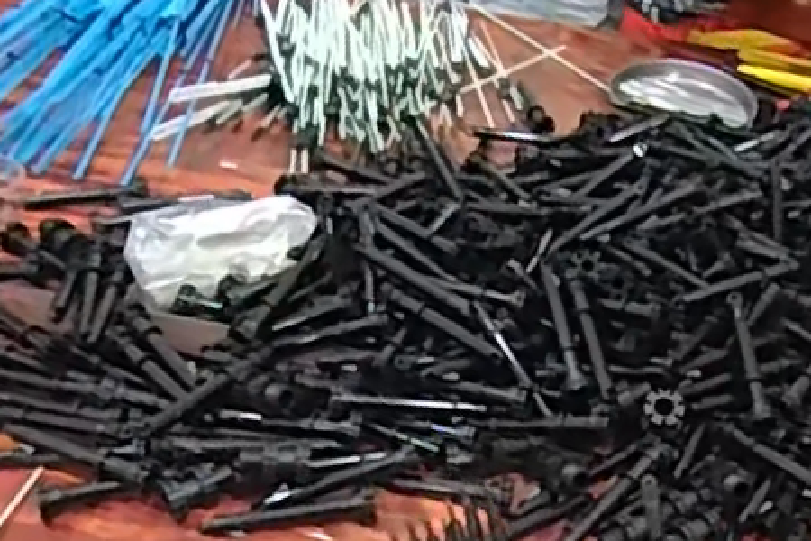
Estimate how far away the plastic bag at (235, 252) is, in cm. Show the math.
Endpoints: (127, 266), (317, 216)
Real span ≈ 13.1 cm
Span in pixels = √((317 − 127)² + (266 − 216)²) = 196 px
Focal length ≈ 1060 px
Distance = focal length × real span / span in pixels = 1060 × 13.1 / 196 = 70.8 cm
